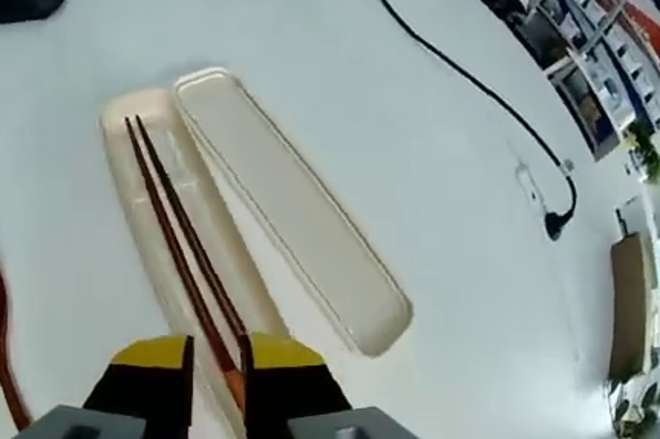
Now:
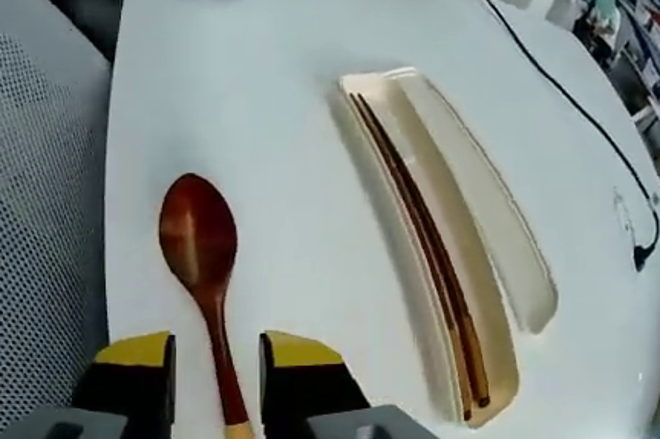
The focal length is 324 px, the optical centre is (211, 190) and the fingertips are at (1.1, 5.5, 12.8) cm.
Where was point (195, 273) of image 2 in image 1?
out of view
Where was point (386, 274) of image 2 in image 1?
[156, 319]
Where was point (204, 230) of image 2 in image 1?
out of view
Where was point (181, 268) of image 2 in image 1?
out of view
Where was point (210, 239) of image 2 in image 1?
out of view
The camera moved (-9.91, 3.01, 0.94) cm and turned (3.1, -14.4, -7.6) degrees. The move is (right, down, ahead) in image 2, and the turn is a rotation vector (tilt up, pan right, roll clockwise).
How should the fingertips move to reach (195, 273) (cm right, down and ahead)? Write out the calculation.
Match in image 1: out of view, so can't triangulate
Depth ~ 15.8 cm
Right of the camera = (x - centre x) * depth / focal length = (195 - 211) * 15.8 / 324 = -0.8 cm
Down from the camera = (y - centre y) * depth / focal length = (273 - 190) * 15.8 / 324 = 4.0 cm
Offset = (right, down, depth) - fingertips = (-0.8, 4.0, 15.8) - (1.1, 5.5, 12.8) = (-1.9, -1.5, 3.0) cm
Between the fingers? no
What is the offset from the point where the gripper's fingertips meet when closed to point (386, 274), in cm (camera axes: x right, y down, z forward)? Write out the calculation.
Match in image 1: (156, 319)
Lens distortion: too large to triangulate
Depth ~ 15.8 cm
Right of the camera ~ 9.8 cm
Down from the camera ~ 4.7 cm
Offset = (right, down, depth) - fingertips = (9.8, 4.7, 15.8) - (1.1, 5.5, 12.8) = (8.7, -0.8, 3.0) cm
Between the fingers? no
